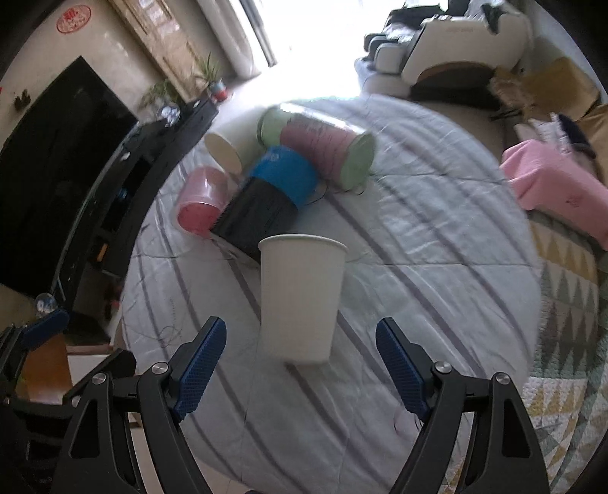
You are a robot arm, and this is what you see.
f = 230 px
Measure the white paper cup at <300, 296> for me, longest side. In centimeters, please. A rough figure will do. ~9 cm.
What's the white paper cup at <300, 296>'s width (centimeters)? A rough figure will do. ~6 cm.
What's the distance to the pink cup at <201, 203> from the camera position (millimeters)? ~221 mm.
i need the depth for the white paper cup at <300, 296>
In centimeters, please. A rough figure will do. ~16 cm.
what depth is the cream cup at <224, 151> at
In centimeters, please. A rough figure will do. ~26 cm.
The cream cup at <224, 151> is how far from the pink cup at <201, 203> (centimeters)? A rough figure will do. ~8 cm.
